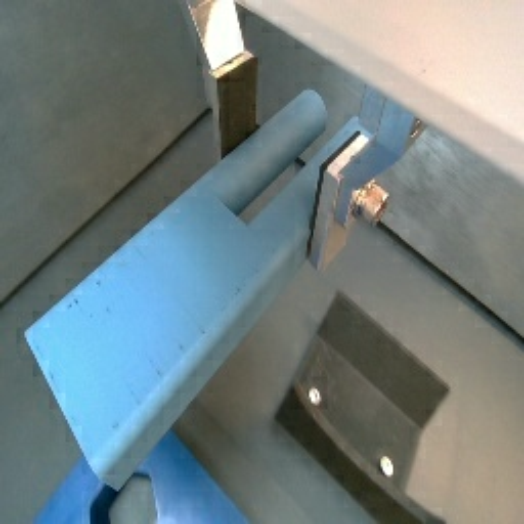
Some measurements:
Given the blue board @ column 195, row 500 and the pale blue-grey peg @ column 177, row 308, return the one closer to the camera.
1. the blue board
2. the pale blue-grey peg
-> 2
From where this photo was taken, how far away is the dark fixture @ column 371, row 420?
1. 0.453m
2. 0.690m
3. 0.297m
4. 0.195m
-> 3
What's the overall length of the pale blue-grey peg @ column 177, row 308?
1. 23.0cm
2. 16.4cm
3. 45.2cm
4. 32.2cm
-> 2
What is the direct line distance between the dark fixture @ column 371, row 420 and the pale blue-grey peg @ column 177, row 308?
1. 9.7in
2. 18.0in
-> 1
